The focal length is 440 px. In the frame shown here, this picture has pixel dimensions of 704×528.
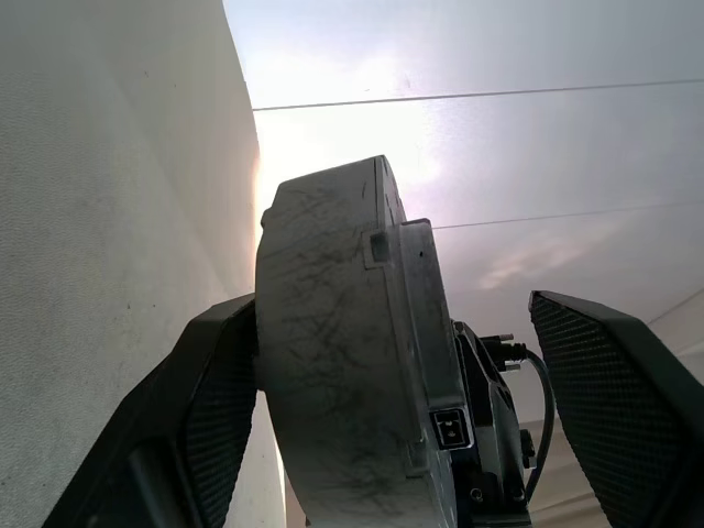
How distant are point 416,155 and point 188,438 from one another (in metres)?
0.832

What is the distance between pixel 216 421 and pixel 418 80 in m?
0.769

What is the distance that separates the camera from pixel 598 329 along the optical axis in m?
0.077

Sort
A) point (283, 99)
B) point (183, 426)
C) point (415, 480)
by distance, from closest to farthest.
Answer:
point (183, 426) → point (415, 480) → point (283, 99)

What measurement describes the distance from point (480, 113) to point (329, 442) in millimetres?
815

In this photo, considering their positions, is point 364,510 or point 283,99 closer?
point 364,510

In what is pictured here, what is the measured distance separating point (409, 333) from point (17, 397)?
113 millimetres

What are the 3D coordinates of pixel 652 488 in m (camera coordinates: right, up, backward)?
(0.045, -0.034, -0.065)

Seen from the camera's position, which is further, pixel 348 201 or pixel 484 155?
pixel 484 155

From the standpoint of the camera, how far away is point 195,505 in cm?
6.4

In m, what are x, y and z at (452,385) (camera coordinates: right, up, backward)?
(0.019, -0.023, -0.084)

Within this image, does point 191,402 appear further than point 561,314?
No

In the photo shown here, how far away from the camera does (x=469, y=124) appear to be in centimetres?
80.7

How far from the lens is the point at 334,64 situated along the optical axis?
715mm

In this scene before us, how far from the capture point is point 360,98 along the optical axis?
0.760 metres

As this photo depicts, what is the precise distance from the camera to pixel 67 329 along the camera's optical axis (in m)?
0.145

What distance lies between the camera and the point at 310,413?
0.260ft

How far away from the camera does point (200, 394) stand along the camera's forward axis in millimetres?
66

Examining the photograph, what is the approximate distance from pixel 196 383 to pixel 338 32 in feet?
2.363

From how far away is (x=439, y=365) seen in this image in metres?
0.081

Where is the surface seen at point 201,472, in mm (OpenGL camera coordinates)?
(-23, -31, -65)

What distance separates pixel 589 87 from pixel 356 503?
2.928 feet

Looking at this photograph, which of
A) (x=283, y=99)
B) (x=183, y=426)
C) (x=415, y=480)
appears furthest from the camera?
(x=283, y=99)
